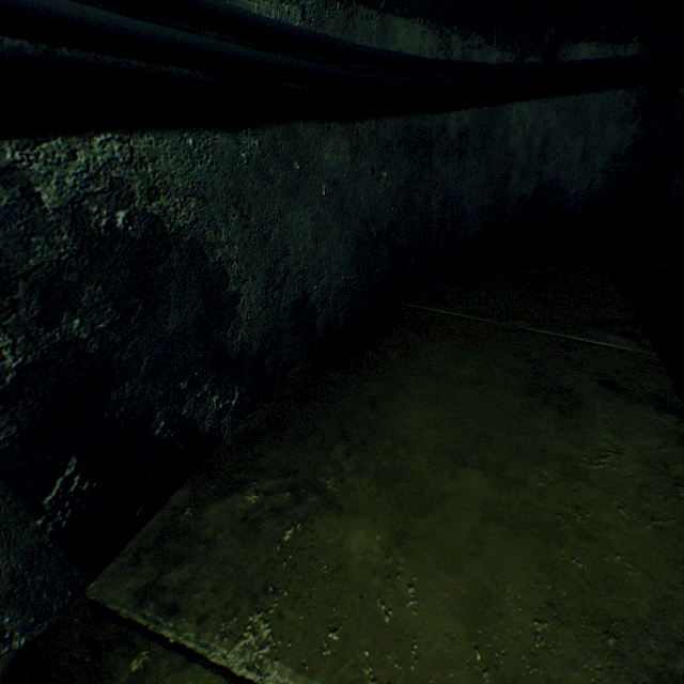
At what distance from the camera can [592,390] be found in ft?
3.80

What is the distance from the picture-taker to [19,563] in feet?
2.20

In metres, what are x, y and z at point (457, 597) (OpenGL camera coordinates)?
(0.23, -0.51, -0.69)

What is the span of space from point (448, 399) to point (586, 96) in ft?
10.6

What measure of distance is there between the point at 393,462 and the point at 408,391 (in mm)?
334

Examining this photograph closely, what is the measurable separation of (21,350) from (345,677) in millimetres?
834

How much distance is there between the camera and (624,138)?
3.10 metres

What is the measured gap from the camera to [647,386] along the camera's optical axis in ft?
3.76

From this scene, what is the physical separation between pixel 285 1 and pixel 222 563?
168 centimetres

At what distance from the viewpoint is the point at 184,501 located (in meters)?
0.97

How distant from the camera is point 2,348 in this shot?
610mm

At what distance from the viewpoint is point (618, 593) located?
661 millimetres

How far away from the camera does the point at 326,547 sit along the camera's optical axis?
31.8 inches

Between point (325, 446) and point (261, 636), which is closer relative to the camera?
point (261, 636)

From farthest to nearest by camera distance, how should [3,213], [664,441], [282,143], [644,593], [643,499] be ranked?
[282,143]
[664,441]
[643,499]
[644,593]
[3,213]

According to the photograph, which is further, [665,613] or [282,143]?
[282,143]

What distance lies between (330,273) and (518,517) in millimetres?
1222

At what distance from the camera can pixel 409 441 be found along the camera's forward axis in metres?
1.06

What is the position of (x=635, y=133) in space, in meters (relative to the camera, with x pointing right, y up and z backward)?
(2.65, 1.89, -3.09)

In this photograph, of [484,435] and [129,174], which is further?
[484,435]

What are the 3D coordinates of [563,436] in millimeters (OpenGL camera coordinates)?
(652, -278, -1005)

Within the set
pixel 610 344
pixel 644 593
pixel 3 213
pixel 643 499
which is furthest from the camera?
pixel 610 344

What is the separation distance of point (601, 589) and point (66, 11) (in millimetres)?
1425
